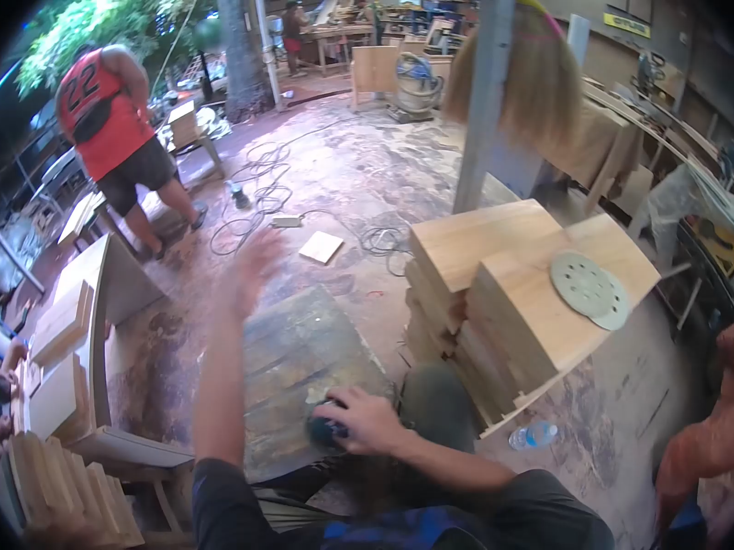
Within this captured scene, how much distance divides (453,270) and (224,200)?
6.412 ft

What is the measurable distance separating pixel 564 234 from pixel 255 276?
0.545 m

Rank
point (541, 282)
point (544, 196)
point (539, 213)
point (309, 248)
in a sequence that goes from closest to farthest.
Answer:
1. point (541, 282)
2. point (539, 213)
3. point (309, 248)
4. point (544, 196)

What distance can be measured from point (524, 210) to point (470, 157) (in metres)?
0.201

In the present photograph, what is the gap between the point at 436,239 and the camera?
22.96 inches

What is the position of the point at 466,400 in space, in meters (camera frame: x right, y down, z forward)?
(0.215, 0.270, 0.540)

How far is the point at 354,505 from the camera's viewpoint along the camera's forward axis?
2.327 ft

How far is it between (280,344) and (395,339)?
53.0cm

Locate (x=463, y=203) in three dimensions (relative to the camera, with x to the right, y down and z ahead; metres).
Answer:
(0.258, -0.194, 0.712)

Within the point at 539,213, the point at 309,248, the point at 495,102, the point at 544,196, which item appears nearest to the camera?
the point at 495,102

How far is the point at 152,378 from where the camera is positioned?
3.425 feet

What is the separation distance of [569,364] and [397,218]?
1.362 meters

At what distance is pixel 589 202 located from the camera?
145.3 cm

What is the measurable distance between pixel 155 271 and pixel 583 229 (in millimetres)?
2143

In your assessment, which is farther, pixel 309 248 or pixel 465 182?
pixel 309 248

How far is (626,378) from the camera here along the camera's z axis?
919 mm

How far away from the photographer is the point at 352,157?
7.002ft

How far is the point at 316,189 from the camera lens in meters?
1.852

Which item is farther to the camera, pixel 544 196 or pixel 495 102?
pixel 544 196

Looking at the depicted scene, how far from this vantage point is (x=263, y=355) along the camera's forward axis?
2.280 ft

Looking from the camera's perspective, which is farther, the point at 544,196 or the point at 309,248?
the point at 544,196

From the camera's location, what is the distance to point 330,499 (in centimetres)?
73.9

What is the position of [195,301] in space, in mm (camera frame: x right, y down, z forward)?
(-898, 130, 1270)
